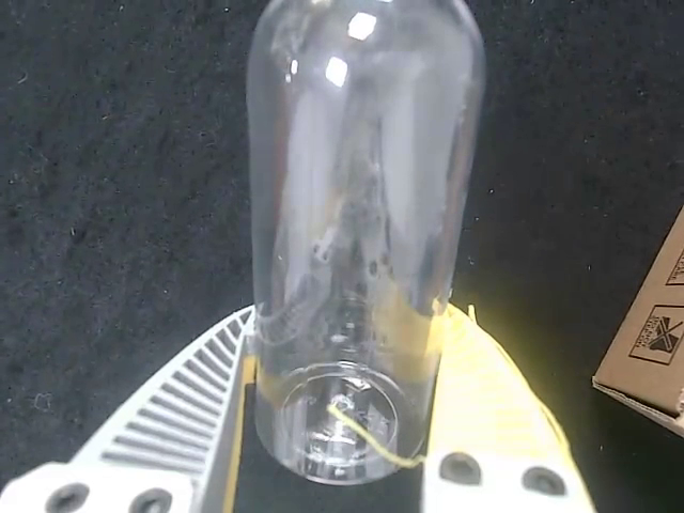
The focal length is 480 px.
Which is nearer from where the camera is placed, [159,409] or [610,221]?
[159,409]

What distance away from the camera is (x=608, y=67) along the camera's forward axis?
0.680 feet

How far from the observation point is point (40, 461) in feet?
0.65

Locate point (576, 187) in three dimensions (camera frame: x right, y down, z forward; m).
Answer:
(0.104, -0.026, 0.203)

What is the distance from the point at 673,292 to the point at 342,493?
5.88 inches

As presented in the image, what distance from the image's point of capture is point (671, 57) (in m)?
0.21

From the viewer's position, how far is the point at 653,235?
0.660 feet

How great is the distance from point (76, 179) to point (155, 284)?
0.06 meters

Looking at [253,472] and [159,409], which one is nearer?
[159,409]

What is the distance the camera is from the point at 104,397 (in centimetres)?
19.8

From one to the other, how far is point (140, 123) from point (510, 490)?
0.19 metres

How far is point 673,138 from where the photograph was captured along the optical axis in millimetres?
204

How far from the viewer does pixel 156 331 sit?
200 millimetres

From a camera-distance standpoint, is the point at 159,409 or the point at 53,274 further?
the point at 53,274

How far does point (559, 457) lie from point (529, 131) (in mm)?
158

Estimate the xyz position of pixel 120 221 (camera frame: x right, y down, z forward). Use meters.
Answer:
(-0.086, -0.011, 0.202)

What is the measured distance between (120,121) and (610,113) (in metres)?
0.21

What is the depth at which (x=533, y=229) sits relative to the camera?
0.20m

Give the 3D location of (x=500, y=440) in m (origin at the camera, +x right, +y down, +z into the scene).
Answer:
(0.030, 0.033, 0.084)

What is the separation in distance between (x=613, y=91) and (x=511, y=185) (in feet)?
0.20

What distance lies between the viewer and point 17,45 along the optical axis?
20.5 cm
